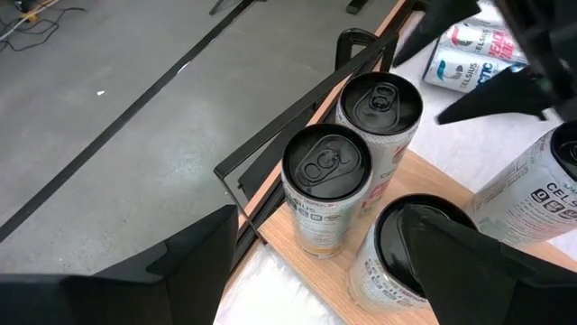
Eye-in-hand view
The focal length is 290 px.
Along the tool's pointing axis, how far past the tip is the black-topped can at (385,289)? 3.0 cm.
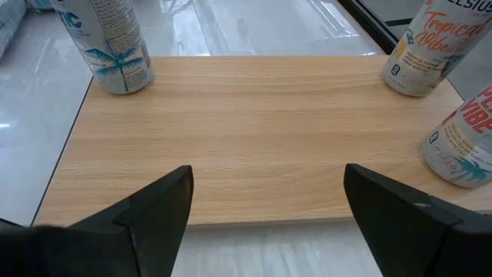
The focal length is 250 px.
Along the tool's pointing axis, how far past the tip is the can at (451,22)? 12.1 cm.
